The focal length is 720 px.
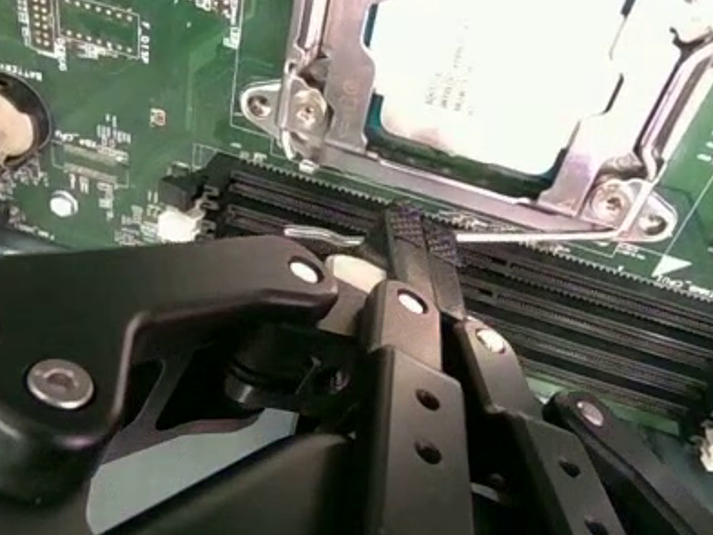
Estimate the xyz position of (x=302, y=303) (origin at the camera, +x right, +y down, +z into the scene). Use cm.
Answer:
(-0.8, 0.5, 10.5)

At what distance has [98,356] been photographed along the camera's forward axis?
0.248 ft

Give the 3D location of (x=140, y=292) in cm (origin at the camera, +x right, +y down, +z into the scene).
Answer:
(-2.7, 0.3, 8.8)

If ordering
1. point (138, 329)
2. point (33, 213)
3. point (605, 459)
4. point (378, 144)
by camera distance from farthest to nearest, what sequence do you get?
point (33, 213)
point (378, 144)
point (605, 459)
point (138, 329)

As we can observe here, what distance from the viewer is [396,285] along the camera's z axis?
121 mm

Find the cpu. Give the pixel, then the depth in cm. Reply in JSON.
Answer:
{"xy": [496, 40], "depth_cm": 14.1}

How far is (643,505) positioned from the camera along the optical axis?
102 millimetres

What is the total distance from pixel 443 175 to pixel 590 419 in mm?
69

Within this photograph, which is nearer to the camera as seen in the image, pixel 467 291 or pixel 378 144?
pixel 378 144

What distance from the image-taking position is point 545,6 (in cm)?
13.5

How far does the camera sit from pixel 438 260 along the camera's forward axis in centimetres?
14.5

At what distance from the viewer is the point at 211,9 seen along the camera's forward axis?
0.519 feet

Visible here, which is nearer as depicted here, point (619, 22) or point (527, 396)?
point (527, 396)

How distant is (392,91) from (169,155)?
0.209ft

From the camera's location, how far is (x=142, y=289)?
0.293 ft

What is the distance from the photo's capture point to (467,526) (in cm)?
7.3

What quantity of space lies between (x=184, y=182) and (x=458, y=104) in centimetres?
6.5

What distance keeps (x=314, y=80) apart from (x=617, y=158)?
0.216ft
